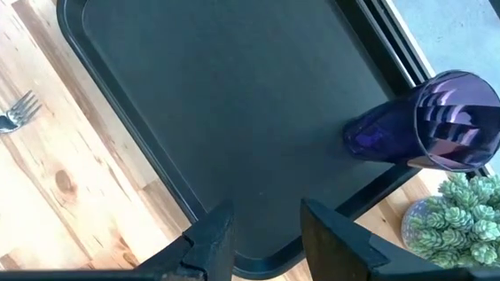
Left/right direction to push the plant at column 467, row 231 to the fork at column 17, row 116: left.
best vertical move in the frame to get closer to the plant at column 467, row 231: down
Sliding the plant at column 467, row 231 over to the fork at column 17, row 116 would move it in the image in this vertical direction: up.
